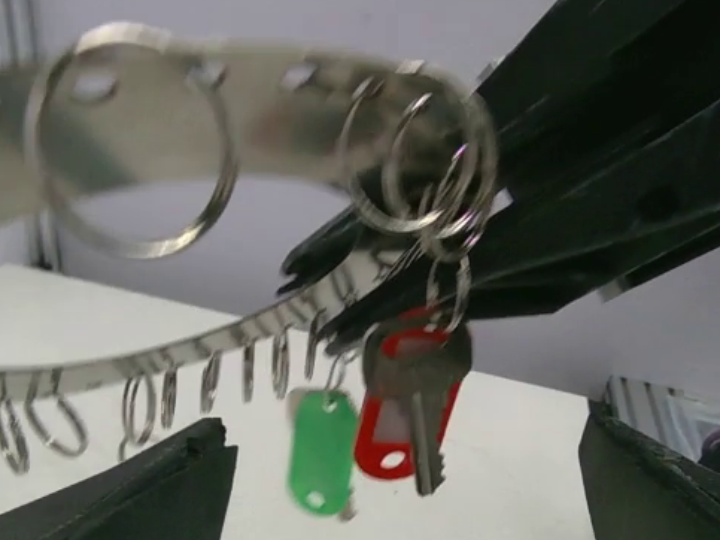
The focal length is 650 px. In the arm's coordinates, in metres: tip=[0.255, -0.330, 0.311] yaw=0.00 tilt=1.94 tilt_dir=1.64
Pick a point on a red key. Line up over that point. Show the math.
Red key: at (380, 448)
Spot straight below the gripper: (412, 433)
Offset right in the picture ≈ -0.007 m
Offset up in the picture ≈ 0.008 m, after correcting for the viewing angle (in raw pixels, the point is below the landing spot)
Picture right, in the arm's axes = (cos(yaw), sin(yaw)) = (cos(0.00), sin(0.00)) = (1.000, 0.000)
Picture up, in the arm's axes = (-sin(yaw), cos(yaw)) = (0.000, 1.000)
Move = offset right × picture right + offset up × picture up = -0.007 × (1.000, 0.000) + 0.008 × (0.000, 1.000) = (-0.007, 0.008) m
Target = tip + move = (0.255, -0.330) + (-0.007, 0.008) = (0.248, -0.322) m
Length of the move = √((-0.007)² + 0.008²) = 0.011 m
Lined up already (within 0.02 m)? 0.011 < 0.02, so yes
